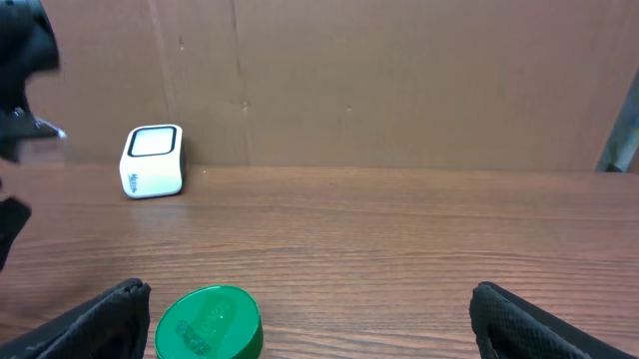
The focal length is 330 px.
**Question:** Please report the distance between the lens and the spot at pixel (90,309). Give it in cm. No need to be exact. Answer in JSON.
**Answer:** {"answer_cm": 7}

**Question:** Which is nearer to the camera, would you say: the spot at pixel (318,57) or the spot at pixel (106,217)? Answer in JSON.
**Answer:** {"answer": "spot at pixel (106,217)"}

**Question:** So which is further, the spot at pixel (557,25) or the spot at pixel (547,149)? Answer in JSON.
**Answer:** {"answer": "spot at pixel (547,149)"}

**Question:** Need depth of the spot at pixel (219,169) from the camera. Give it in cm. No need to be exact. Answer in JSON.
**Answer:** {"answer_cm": 63}

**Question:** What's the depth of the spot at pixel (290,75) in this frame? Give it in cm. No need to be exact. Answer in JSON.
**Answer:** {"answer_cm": 56}

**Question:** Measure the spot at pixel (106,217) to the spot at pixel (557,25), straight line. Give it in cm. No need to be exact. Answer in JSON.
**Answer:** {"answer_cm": 75}

